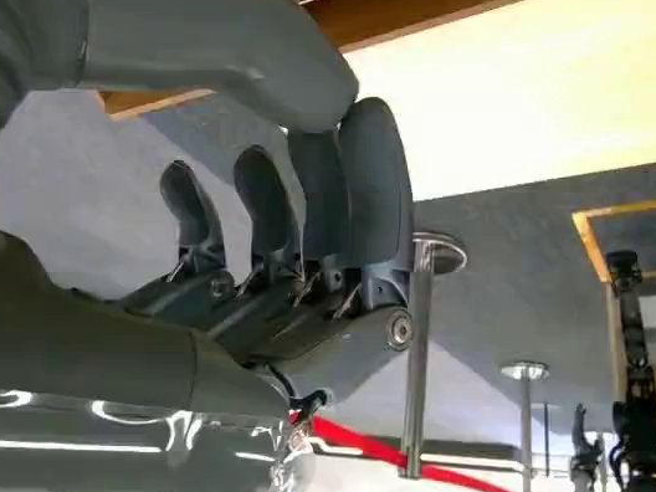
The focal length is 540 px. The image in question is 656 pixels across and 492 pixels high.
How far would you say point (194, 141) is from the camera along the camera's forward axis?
1823 mm

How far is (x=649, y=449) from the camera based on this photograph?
1662 mm

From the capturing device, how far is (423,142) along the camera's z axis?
0.44 m

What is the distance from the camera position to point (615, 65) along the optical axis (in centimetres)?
33.6

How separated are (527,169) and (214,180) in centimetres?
170.6

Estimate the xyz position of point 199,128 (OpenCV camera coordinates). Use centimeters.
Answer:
(-41.5, -38.2, 176.0)

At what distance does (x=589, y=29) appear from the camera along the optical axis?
0.31 metres

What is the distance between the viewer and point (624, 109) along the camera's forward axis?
373 mm

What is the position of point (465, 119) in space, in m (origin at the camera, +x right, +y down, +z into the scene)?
(0.106, -0.098, 0.409)

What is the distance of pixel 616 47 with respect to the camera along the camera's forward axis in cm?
32.4

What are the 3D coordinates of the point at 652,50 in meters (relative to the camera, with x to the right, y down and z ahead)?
(0.202, -0.122, 0.321)

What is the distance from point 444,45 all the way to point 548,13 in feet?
0.22

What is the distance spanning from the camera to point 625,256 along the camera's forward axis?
1984mm

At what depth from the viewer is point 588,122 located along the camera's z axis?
1.278 feet

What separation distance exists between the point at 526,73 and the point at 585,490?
1805 mm

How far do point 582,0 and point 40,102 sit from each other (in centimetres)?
185.6

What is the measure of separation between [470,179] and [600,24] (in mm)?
192
